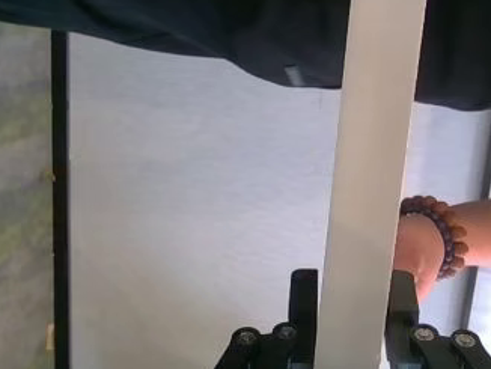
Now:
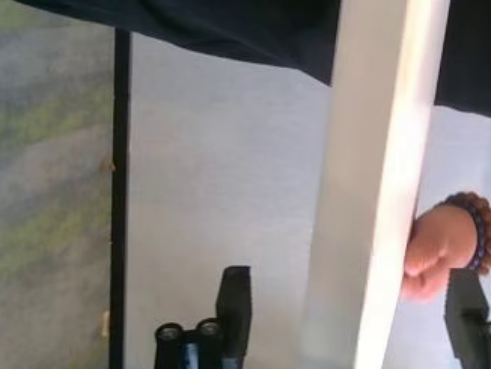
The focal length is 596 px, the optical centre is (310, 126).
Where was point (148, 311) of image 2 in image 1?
[94, 322]
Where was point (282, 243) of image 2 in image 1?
[227, 247]
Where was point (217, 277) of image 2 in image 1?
[163, 284]
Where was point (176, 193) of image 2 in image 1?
[119, 201]
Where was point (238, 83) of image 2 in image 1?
[178, 89]
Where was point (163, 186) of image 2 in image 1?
[105, 194]
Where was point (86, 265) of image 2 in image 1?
[28, 278]
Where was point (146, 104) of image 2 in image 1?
[86, 113]
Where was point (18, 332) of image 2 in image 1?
out of view
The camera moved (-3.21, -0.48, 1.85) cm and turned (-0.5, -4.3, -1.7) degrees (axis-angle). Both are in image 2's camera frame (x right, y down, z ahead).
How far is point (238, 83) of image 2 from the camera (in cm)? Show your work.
In image 1: (178, 89)
Lens distortion: small
Corrected for the turn = (178, 89) rotated by (0.5, 4.3, 1.7) degrees = (225, 81)
Disparity in x = 225 − 238 = -13 px
Pixels from centre = 225 − 310 = -85 px
Depth = (focal length × move right − pixels from centre × move ahead) ÷ disparity = (596 × (-3.21) − (-85) × 1.85) ÷ (-13) = (-1913.16 − (-157.25)) ÷ (-13) = -1755.91 ÷ (-13) = 135.1 cm
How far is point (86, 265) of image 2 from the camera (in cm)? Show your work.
In image 1: (28, 278)
Lens distortion: small
Corrected for the turn = (28, 278) rotated by (0.5, 4.3, 1.7) degrees = (77, 260)
Disparity in x = 77 − 86 = -9 px, too small to triangulate
Estimated depth ≈ 140.7 cm
